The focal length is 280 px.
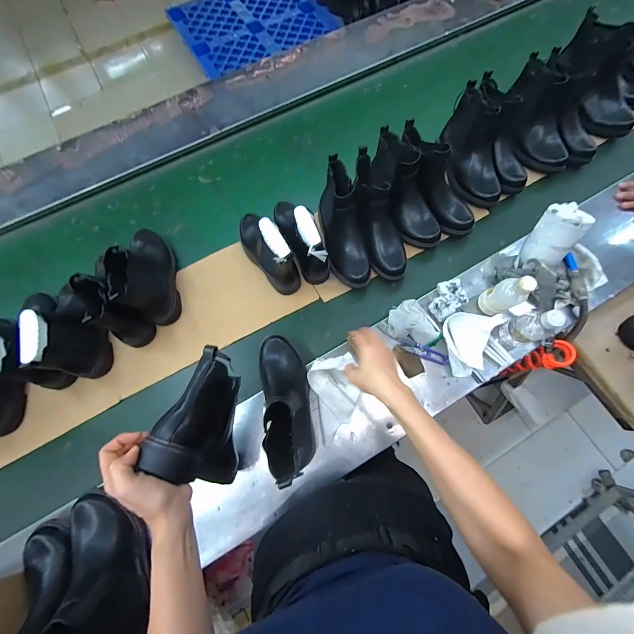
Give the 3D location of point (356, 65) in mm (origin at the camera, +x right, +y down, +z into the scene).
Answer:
(139, -893, 976)

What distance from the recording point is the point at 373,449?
56.6 centimetres

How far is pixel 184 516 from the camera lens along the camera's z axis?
1.047 ft

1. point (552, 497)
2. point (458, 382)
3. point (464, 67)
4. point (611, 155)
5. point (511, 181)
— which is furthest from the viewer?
point (552, 497)

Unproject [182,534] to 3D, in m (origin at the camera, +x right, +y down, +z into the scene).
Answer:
(-0.153, 0.246, 0.312)

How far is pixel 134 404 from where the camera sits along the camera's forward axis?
645 mm

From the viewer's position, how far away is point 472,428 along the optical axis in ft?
4.247

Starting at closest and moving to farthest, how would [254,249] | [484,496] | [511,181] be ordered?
[484,496], [254,249], [511,181]

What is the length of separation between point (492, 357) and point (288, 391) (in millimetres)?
457

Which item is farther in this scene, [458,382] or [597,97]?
[597,97]

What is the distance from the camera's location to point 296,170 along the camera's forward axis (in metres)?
0.830

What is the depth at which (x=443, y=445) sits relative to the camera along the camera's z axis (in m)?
0.343

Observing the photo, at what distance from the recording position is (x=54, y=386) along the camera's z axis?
0.638m

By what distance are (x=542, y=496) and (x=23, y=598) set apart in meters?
1.685

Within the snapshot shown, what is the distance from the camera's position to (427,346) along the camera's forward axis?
619 millimetres

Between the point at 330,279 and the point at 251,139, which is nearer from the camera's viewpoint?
the point at 330,279

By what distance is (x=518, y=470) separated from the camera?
1247mm

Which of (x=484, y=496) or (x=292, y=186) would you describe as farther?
(x=292, y=186)

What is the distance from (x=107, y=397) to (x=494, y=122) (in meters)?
1.178

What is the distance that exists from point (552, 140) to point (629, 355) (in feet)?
2.022

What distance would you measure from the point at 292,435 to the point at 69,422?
0.565 m

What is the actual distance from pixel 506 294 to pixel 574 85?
66.3 centimetres

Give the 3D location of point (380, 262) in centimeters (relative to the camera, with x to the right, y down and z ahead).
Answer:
(15.8, -13.5, 68.6)
